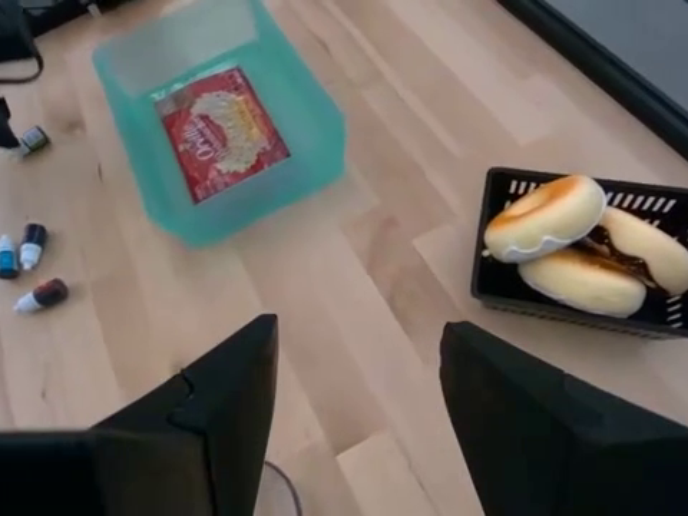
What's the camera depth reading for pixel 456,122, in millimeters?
about 459 millimeters

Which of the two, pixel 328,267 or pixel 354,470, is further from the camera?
pixel 328,267

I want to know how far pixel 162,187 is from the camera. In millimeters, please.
about 453 millimeters

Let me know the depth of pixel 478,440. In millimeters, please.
about 87 millimeters

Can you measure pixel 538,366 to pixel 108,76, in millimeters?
about 527 millimeters

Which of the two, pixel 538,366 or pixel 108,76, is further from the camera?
pixel 108,76

